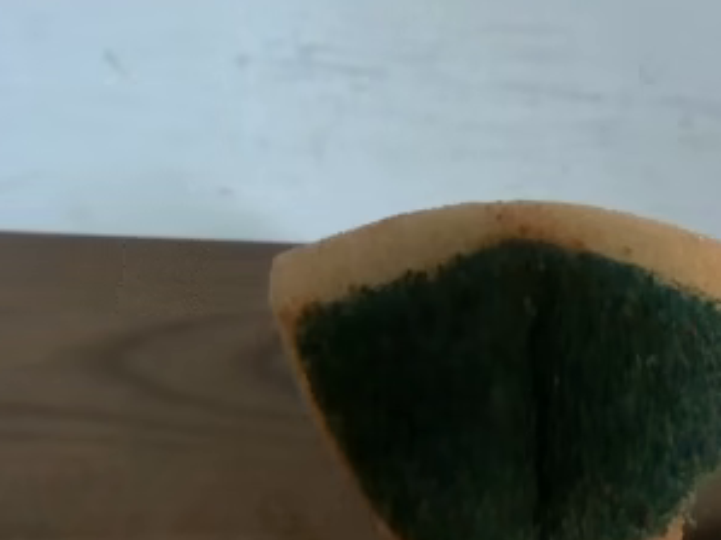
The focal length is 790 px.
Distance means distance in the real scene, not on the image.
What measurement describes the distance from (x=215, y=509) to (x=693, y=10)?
0.382 metres

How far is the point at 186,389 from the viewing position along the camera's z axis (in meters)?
0.477

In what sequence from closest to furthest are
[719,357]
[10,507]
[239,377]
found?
[719,357], [10,507], [239,377]

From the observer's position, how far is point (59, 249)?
54.3cm

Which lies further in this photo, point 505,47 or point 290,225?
point 290,225

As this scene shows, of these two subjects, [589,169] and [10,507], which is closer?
[10,507]

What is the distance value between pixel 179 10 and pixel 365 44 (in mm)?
96

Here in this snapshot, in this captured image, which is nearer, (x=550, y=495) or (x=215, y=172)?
(x=550, y=495)

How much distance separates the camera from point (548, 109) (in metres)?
0.479

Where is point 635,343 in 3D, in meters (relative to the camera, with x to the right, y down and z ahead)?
(0.027, 0.007, 0.072)

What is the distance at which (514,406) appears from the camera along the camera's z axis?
7.4 centimetres

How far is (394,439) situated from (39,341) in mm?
454

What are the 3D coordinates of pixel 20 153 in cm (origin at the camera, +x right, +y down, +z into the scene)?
(-19.0, -6.7, 50.4)

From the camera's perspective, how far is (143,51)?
1.488 ft

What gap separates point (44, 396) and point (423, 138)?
25.8 centimetres

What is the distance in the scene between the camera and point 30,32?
1.466 ft

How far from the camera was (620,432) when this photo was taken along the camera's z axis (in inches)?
2.89

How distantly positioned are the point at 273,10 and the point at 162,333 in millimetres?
201

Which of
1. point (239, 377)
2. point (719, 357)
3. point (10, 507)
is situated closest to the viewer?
point (719, 357)

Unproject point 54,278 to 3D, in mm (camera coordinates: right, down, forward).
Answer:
(-181, 6, 527)

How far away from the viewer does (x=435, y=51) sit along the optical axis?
0.451 metres

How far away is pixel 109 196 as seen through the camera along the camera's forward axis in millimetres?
528

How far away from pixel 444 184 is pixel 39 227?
25.7 cm
